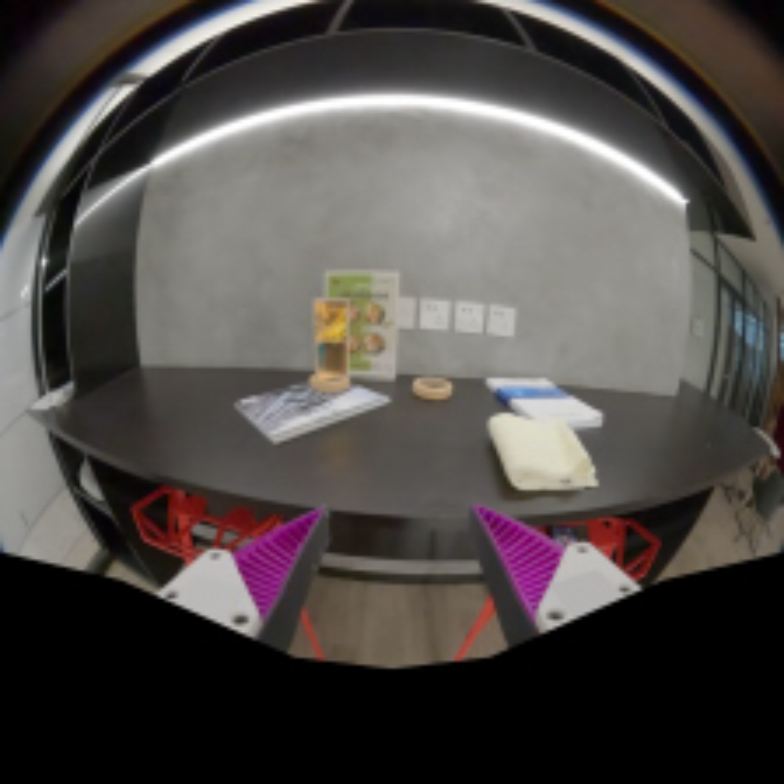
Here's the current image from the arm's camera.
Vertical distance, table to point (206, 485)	0.0 centimeters
